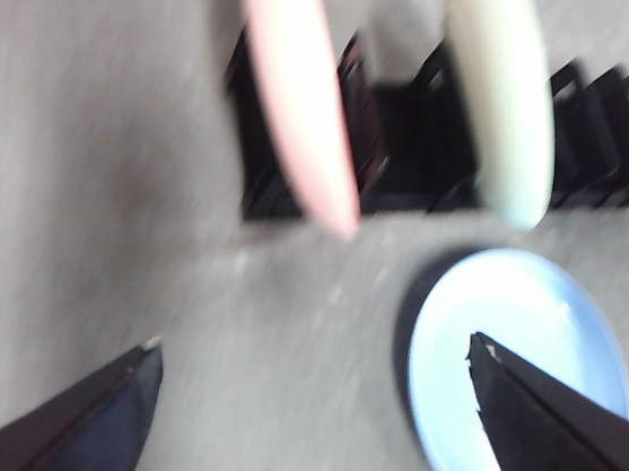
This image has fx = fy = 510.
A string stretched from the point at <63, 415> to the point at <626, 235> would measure 55.0 cm.
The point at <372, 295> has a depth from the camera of 38.7 cm.
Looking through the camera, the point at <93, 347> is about 30.7 cm away.
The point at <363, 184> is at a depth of 36.6 cm.
